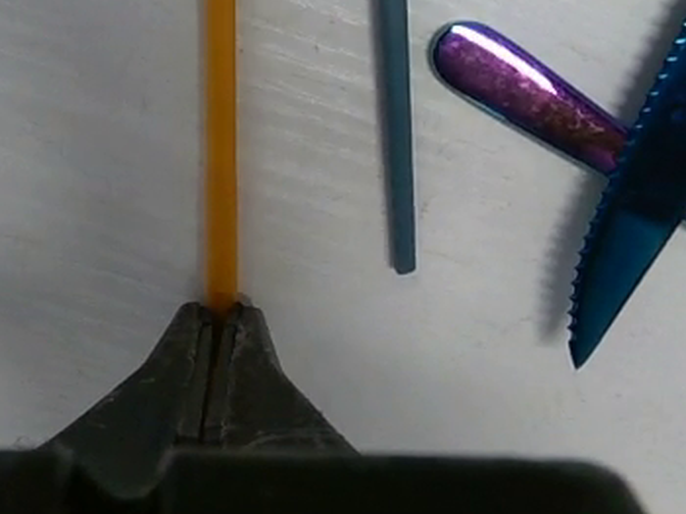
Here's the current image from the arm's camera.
Question: What is the distance between the camera and the point at (500, 322)? Measure in metres.
Answer: 0.159

Question: How far does the point at (508, 432) lie from the point of view of this shot? Measure in metres.
Answer: 0.173

Question: From where the camera sits, does the point at (302, 154) lie nearer than the point at (312, 450)? (Y/N)
Answer: N

Question: camera to the point at (647, 24) distance pls
Measure in metres.
Answer: 0.136

